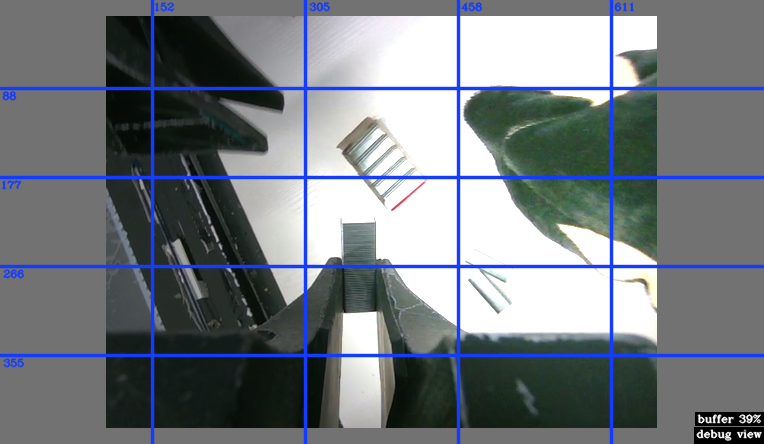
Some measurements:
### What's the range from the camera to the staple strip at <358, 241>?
13.4 centimetres

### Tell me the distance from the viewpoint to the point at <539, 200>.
19.9 centimetres

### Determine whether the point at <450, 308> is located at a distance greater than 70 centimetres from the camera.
No

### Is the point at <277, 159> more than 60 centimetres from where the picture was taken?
No

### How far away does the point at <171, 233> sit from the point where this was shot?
39.4 centimetres

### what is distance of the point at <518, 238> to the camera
29.2 centimetres

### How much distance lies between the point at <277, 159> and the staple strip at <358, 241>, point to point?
24.7 centimetres

